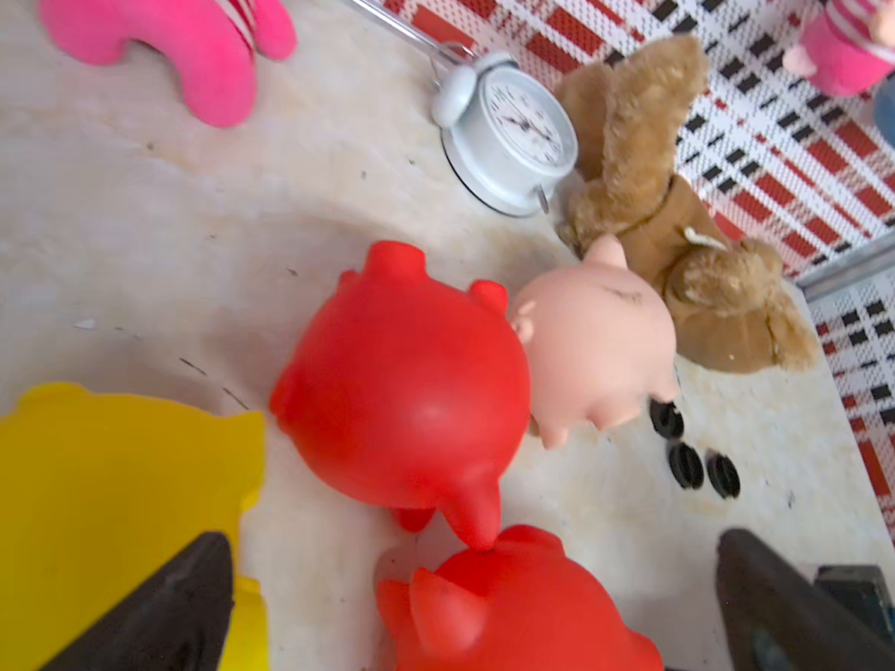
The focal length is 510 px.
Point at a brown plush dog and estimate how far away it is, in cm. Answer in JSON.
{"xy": [744, 331], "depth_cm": 42.3}
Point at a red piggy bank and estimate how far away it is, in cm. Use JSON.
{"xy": [400, 394], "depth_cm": 20.3}
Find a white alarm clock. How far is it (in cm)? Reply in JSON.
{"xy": [510, 141], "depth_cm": 39.2}
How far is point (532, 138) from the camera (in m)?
0.424
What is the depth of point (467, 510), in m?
0.215
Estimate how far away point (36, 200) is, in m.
0.240
